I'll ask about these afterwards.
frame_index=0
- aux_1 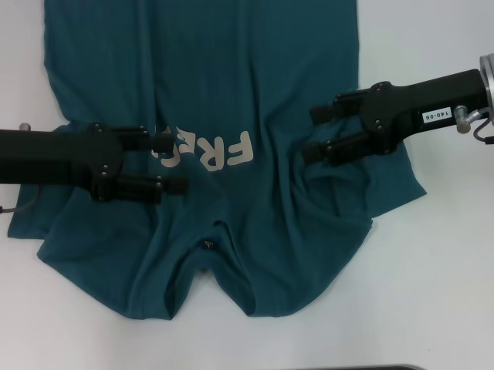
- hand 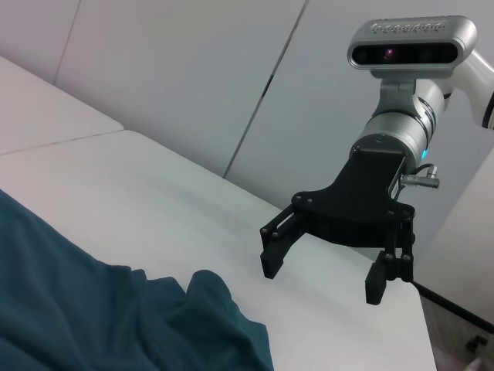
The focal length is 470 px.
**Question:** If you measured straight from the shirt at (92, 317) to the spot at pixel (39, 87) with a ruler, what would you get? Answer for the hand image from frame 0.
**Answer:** Roughly 61.1 cm.

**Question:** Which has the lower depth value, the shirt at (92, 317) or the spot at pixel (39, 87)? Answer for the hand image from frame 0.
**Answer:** The shirt at (92, 317), I think.

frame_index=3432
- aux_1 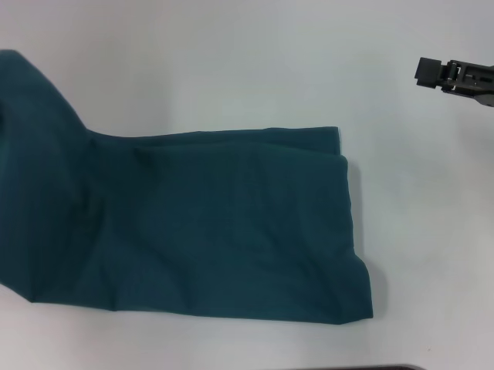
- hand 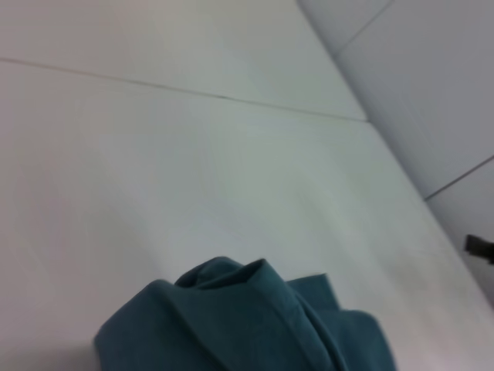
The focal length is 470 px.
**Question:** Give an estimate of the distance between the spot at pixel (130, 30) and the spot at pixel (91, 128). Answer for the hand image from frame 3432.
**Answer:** Around 20.6 cm.

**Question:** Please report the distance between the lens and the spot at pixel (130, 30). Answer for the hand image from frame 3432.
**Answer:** Estimated at 60.8 cm.

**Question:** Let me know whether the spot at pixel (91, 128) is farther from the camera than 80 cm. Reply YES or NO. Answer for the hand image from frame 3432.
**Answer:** NO

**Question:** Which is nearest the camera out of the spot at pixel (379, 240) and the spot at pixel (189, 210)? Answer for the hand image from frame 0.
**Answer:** Going with the spot at pixel (379, 240).

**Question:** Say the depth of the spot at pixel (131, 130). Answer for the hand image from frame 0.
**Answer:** The depth is 86.6 cm.

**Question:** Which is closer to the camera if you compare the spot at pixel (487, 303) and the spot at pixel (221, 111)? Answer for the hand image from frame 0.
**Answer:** Pretty sure it's the spot at pixel (221, 111).

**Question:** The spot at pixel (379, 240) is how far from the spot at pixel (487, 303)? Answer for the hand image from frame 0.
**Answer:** My estimate is 261.9 cm.

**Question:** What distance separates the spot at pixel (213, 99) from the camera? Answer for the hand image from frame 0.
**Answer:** Roughly 86.9 cm.

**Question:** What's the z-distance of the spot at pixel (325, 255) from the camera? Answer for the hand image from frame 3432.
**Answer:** 60.9 cm.

